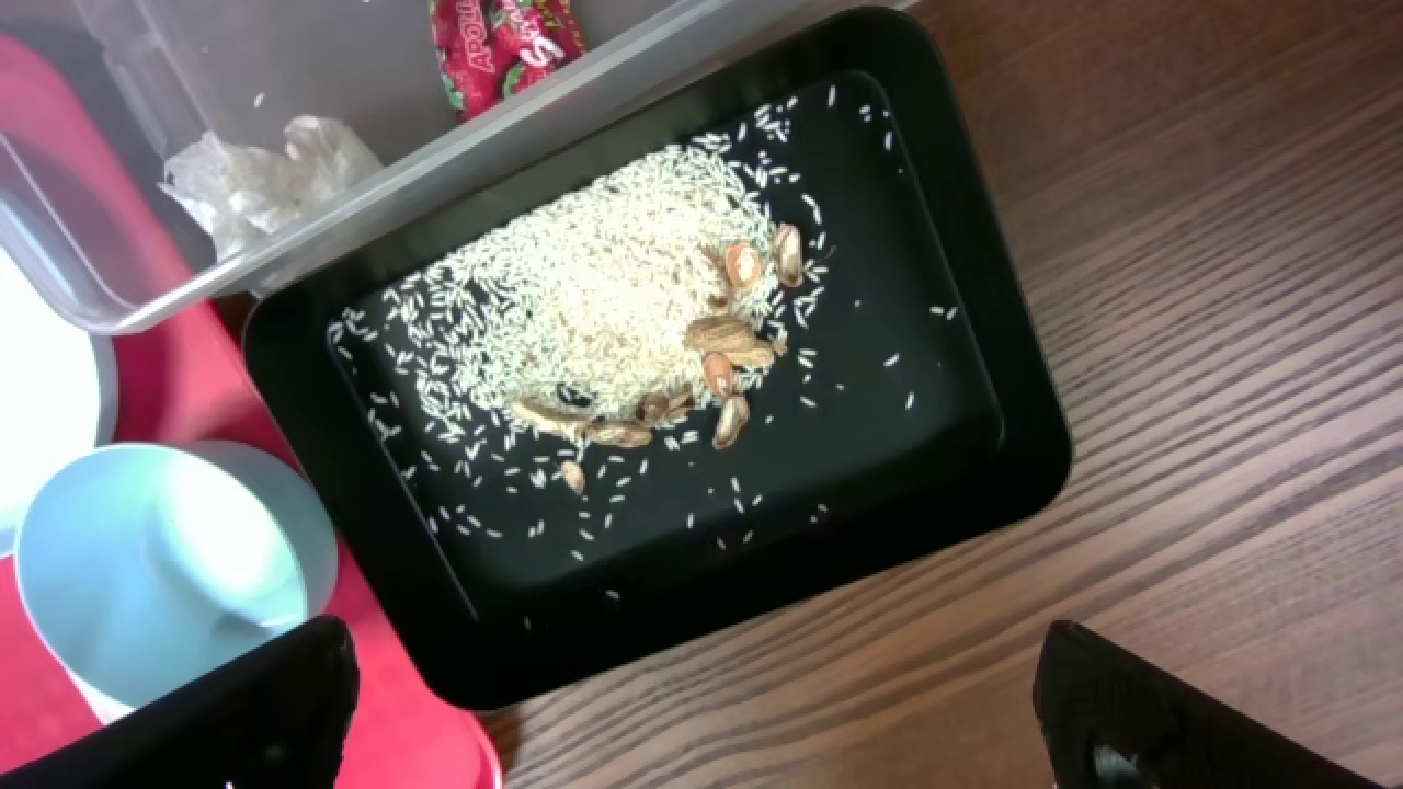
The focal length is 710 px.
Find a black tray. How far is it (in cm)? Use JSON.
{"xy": [888, 481], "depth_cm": 29.8}
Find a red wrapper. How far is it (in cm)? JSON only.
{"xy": [505, 40], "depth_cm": 25.9}
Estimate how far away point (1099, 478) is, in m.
0.294
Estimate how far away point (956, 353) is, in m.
0.285
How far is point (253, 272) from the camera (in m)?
0.206
